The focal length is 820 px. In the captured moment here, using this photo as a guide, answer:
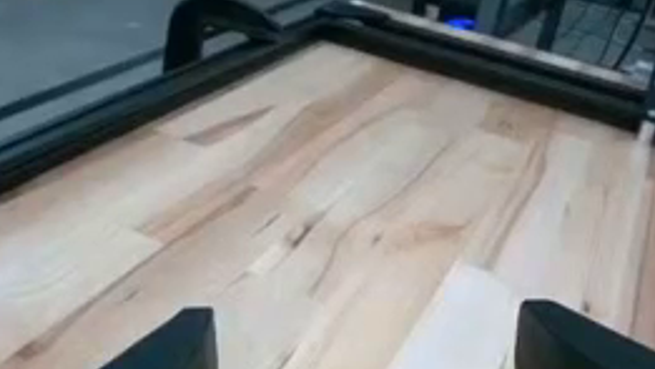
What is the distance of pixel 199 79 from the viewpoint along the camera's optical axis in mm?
611

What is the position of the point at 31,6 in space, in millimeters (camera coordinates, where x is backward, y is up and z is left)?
(-3413, 758, 1263)

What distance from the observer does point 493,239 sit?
1.613 ft

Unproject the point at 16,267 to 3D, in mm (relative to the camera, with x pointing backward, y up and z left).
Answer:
(-378, -39, 148)

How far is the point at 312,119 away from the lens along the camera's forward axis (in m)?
0.612

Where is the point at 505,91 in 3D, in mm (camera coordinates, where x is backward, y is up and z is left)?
(-756, 85, -162)

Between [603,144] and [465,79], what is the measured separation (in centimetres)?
14.7

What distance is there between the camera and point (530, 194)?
56.4cm

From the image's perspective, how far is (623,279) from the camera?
18.76 inches

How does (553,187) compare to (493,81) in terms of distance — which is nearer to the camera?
(553,187)

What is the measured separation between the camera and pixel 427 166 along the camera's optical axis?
1.878 ft

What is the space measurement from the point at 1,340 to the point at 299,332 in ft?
0.429

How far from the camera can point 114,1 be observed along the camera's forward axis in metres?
3.696

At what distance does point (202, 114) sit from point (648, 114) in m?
0.380

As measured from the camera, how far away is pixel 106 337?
0.346m

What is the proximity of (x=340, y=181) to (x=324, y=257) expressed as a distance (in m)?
0.097

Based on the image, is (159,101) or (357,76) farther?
(357,76)

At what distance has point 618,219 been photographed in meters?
0.552

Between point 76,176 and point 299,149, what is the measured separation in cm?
15.8

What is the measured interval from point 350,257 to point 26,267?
0.167 metres

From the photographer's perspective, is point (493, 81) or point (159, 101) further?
point (493, 81)
